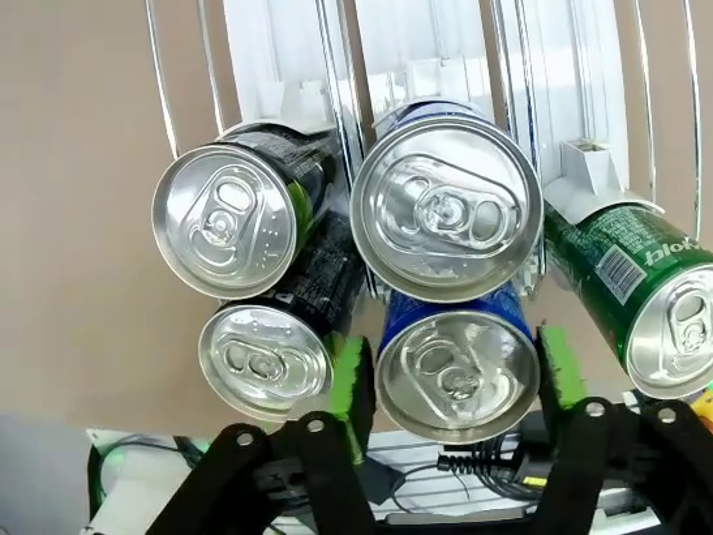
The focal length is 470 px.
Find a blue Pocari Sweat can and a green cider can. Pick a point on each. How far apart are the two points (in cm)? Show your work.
Blue Pocari Sweat can: pixel (456, 364), depth: about 13.8 cm
Green cider can: pixel (668, 303), depth: about 13.3 cm
Difference across the image: about 6.9 cm
Depth difference = 13.8 - 13.3 = 0.5 cm
Straight-line distance = sqrt(difference across the image^2 + depth difference^2) = sqrt(6.9^2 + 0.5^2) = 6.9 cm
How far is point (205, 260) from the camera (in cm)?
14.6
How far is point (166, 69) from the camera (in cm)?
24.6
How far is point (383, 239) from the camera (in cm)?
12.7
